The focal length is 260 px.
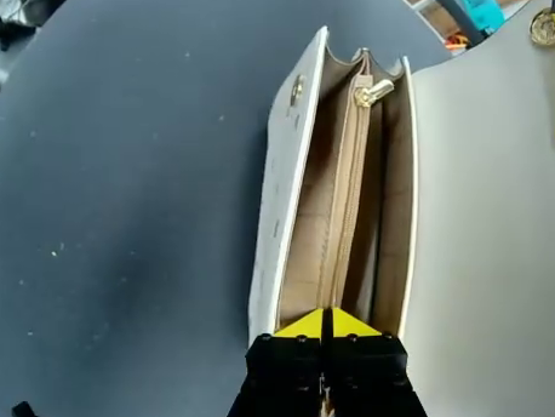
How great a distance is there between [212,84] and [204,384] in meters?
0.24

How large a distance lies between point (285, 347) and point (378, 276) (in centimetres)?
7.1

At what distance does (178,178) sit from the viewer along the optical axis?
18.0cm

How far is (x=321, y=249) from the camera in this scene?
0.11 metres

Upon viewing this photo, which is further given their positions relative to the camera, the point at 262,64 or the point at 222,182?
the point at 262,64

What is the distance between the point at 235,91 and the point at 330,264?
0.17m

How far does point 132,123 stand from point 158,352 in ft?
0.56

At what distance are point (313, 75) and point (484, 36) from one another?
4.296 ft

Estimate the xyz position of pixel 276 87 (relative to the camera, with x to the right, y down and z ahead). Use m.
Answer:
(-0.004, -0.112, 0.223)

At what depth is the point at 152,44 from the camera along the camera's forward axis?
173 mm

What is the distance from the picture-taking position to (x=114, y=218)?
157 millimetres

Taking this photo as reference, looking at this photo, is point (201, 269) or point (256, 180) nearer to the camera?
point (201, 269)

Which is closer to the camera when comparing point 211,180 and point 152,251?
point 152,251

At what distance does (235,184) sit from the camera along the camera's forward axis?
19.9cm

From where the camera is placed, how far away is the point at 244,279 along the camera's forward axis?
0.19 m

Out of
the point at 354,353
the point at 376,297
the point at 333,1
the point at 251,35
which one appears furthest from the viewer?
the point at 333,1

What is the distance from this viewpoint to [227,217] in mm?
194

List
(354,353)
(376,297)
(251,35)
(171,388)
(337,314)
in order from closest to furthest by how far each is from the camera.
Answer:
(354,353) < (337,314) < (376,297) < (171,388) < (251,35)

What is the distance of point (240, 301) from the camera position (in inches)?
7.50

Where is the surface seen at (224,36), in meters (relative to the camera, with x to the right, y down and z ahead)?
(-0.059, -0.162, 0.204)

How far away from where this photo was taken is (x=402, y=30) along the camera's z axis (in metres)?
0.34

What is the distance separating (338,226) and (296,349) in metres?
0.06

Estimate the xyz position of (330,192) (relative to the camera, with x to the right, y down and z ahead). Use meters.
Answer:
(0.024, -0.007, 0.115)
